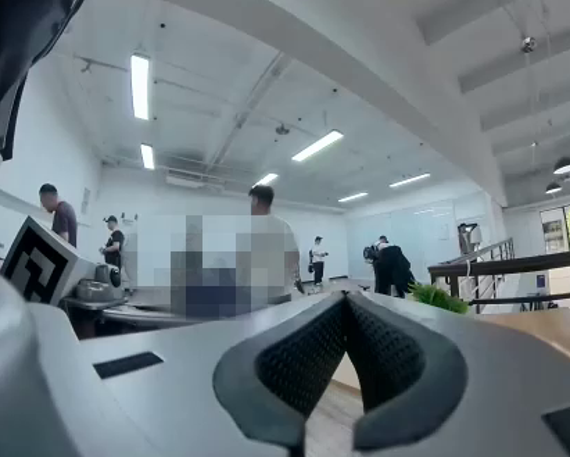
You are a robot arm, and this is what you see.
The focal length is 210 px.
**Question:** Quick one: depth of the point at 490,75? I need it in centimeters. Answer in a sentence.
**Answer:** It's about 157 centimetres away.

**Question:** Of the point at 476,82 and the point at 251,14, which sits deeper in the scene? Answer in a sentence.
**Answer:** The point at 476,82 is further.

**Question:** What is the distance between the camera and the point at 319,60? I need it in centimeters. Answer in a sentence.
**Answer:** The depth is 88 centimetres.

**Question:** Need to know the nearer one: the point at 278,234 or the point at 404,267. Tell me briefly.
**Answer:** The point at 278,234, it seems.

**Question:** Camera-to-point at 462,15 range? I need it in centimeters. Tell me briefly.
**Answer:** Around 96 centimetres.

**Question:** Between the point at 404,267 and the point at 476,82, how far is it? I need it in centimeters. Tell me briefly.
**Answer:** Just about 307 centimetres.

